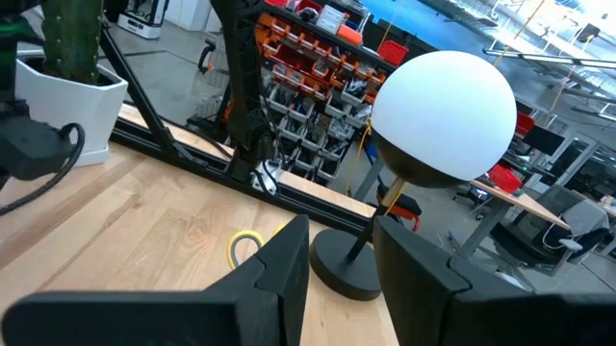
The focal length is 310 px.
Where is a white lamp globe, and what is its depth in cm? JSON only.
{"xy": [444, 111], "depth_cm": 39.7}
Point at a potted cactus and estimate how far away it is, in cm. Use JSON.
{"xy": [73, 91], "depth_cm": 42.6}
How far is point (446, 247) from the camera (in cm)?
296.9
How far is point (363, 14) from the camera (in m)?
3.507
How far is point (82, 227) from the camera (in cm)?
40.0
